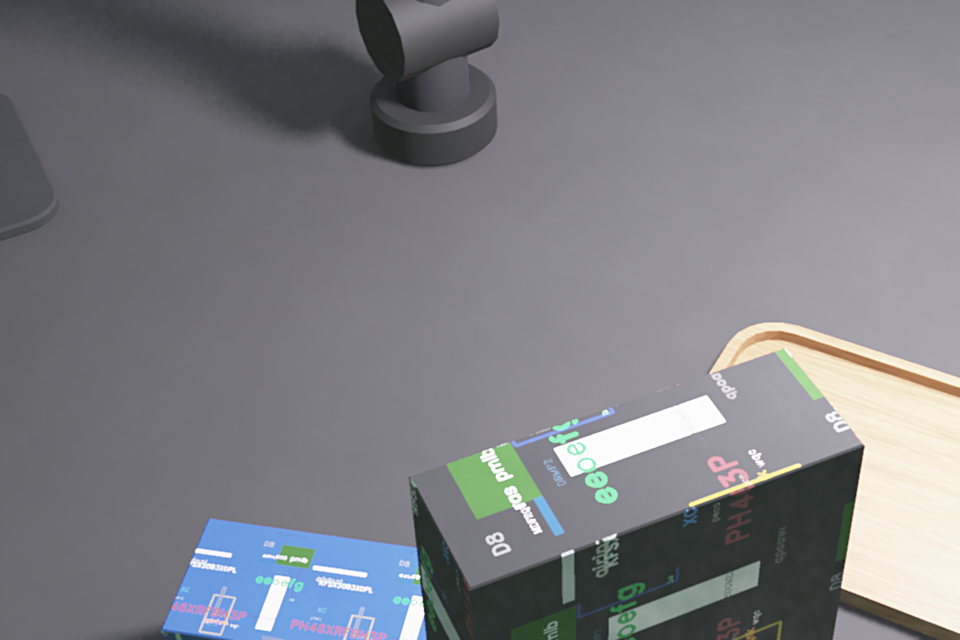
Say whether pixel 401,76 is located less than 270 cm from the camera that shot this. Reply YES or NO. YES
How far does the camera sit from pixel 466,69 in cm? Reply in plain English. The distance from the camera to pixel 466,69 is 115.1 cm.
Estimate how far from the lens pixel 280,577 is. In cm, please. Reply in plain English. Pixel 280,577 sits 81.1 cm from the camera.
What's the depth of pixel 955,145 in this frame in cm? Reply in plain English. The distance from the camera to pixel 955,145 is 115.6 cm.
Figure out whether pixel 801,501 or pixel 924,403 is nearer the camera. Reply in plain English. Between pixel 924,403 and pixel 801,501, the one closer to the camera is pixel 801,501.
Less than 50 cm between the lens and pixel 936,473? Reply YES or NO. NO
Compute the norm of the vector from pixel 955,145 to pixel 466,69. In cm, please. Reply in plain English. Measured point to point, pixel 955,145 and pixel 466,69 are 34.1 cm apart.
